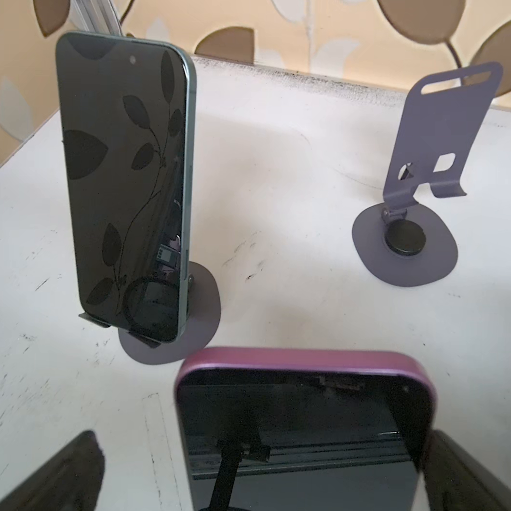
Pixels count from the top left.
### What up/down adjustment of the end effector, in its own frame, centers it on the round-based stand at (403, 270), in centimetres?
Down by 3.8 centimetres

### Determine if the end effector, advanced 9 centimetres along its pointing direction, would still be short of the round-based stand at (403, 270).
Yes

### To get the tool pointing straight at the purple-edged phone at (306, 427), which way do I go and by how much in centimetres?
Right by 1.3 centimetres / up by 0.8 centimetres

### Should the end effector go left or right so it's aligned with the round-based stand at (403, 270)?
Right

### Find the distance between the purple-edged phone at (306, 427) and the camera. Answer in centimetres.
Around 9.1 centimetres

